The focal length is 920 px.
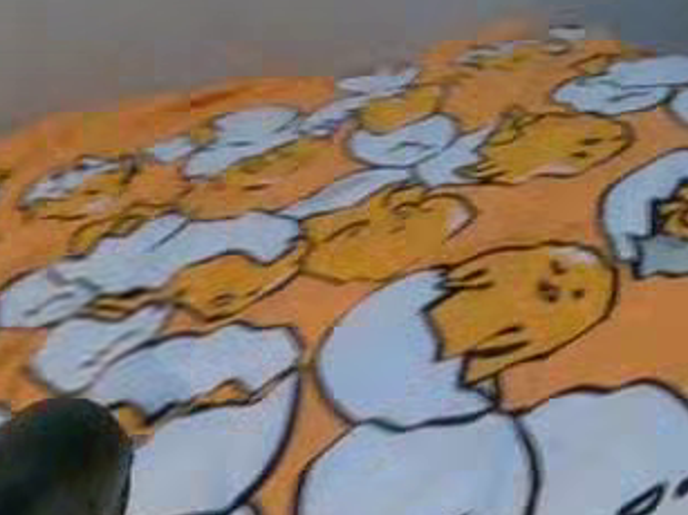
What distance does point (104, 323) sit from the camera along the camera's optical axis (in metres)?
0.621

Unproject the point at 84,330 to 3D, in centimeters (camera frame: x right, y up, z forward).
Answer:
(-17.7, -5.0, 61.7)

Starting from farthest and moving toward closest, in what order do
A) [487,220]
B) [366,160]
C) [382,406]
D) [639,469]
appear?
[366,160], [487,220], [382,406], [639,469]

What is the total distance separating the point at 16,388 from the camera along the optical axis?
1.827ft

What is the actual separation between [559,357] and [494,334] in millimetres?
45

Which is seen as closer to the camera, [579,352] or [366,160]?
[579,352]

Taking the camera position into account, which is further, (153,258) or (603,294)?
(153,258)

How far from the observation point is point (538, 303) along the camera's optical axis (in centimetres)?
50.4

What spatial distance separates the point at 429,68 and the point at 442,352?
62.9 centimetres

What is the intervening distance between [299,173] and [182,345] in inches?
11.80

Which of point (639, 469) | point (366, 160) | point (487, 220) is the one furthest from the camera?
point (366, 160)

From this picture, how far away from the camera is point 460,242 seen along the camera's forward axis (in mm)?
603

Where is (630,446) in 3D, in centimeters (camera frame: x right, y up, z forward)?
(11.8, -7.8, 36.6)

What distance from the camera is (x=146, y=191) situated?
2.859 ft

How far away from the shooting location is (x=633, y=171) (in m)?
0.646

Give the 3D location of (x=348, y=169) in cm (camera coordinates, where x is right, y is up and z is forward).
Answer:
(0.4, 7.5, 80.7)

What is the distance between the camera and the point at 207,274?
2.167ft

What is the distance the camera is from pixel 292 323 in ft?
1.816

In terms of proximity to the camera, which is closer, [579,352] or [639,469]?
[639,469]

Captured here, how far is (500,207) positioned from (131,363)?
0.276m

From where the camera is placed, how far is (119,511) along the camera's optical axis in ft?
0.340

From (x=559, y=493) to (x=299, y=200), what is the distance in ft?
1.490
